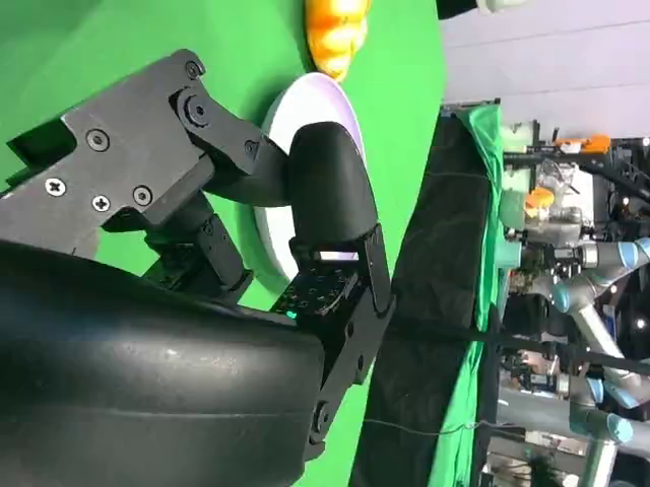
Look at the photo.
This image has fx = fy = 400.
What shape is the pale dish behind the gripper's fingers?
Round, seen as an oval
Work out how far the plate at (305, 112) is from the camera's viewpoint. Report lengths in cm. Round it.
35 centimeters.
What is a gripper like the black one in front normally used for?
It is used for grasping and moving objects.
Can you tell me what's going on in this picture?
A black robotic gripper is over a bright green surface with a pale plate and an orange-yellow bread-like item, with other robot arms and clutter in the background.
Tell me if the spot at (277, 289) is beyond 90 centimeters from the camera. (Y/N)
N.
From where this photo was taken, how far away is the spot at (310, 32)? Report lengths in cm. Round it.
35 centimeters.
